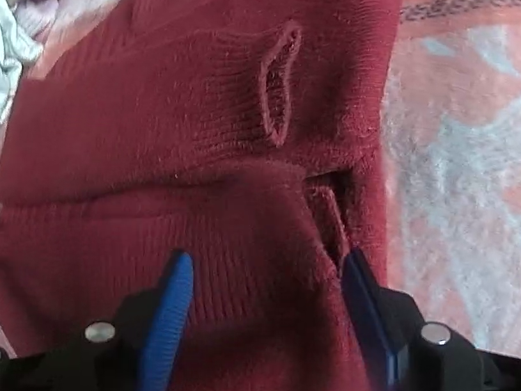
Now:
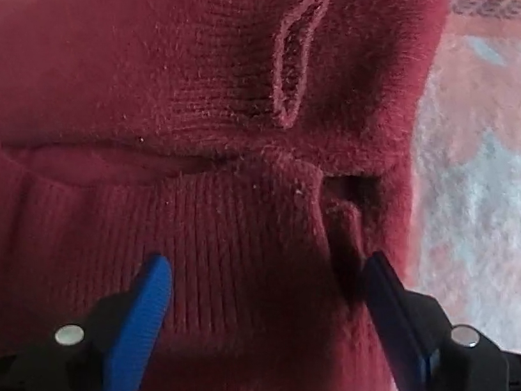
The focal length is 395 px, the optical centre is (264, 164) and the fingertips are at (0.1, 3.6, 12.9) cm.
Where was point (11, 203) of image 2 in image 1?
[77, 245]
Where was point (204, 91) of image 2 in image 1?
[216, 129]
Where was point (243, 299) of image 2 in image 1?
[253, 286]
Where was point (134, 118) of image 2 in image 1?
[167, 160]
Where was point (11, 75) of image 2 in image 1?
[64, 143]
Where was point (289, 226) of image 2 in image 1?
[284, 220]
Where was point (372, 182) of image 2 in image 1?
[347, 173]
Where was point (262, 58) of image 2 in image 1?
[253, 95]
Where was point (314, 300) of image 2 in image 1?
[311, 278]
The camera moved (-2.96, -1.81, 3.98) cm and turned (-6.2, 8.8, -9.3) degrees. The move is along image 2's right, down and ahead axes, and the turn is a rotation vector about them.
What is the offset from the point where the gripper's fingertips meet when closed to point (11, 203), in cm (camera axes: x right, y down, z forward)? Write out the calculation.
In image 1: (77, 245)
Lens distortion: large, but it has little effect on this depth
With the camera's turn undone = (77, 245) rotated by (6.2, -8.8, 9.3) degrees = (-9, 168)
Shift in y = 168 - 203 = -35 px
Pixels from centre = 168 - 164 = 4 px
Depth = (focal length * move down - pixels from centre * move ahead) / shift = (395 * (-1.81) - 4 * 3.98) / (-35) = (-714.95 - 15.92) / (-35) = -730.87 / (-35) = 20.9 cm
Right of the camera ~ -15.9 cm
Down from the camera ~ 2.4 cm
From the fingertips = (right, down, depth) - fingertips = (-15.9, 2.4, 20.9) - (0.1, 3.6, 12.9) = (-16.0, -1.2, 8.0) cm
Would closing now pinch that exact spot? no
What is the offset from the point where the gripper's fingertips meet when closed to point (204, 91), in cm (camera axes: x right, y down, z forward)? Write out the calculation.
In image 1: (216, 129)
Lens distortion: small
With the camera's turn undone = (216, 129) rotated by (6.2, -8.8, 9.3) degrees = (162, 71)
Shift in x = 162 - 204 = -42 px
Pixels from centre = 162 - 264 = -102 px
Depth = (focal length * move right - pixels from centre * move ahead) / shift = (395 * (-2.96) - (-102) * 3.98) / (-42) = (-1169.2 - (-405.96)) / (-42) = -763.24 / (-42) = 18.2 cm
Right of the camera = (x - centre x) * depth / focal length = (204 - 264) * 18.2 / 395 = -2.8 cm
Down from the camera = (y - centre y) * depth / focal length = (91 - 164) * 18.2 / 395 = -3.4 cm
From the fingertips = (right, down, depth) - fingertips = (-2.8, -3.4, 18.2) - (0.1, 3.6, 12.9) = (-2.9, -7.0, 5.3) cm
Would closing now pinch that exact spot? no
